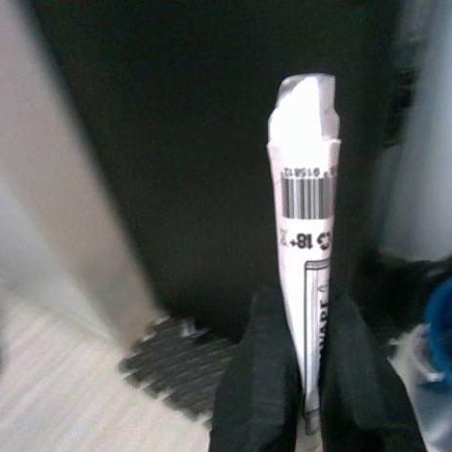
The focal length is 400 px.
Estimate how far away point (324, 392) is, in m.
0.077
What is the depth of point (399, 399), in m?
0.069
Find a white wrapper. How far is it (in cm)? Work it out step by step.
Location: (304, 122)
Endpoints: (304, 75), (304, 428)
Apparent span = 428 - 75 = 353 px
Actual span ~ 6.7 cm
Depth = focal length * actual span / apparent span = 400 * 6.7 / 353 = 7.6 cm
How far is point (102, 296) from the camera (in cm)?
84.2
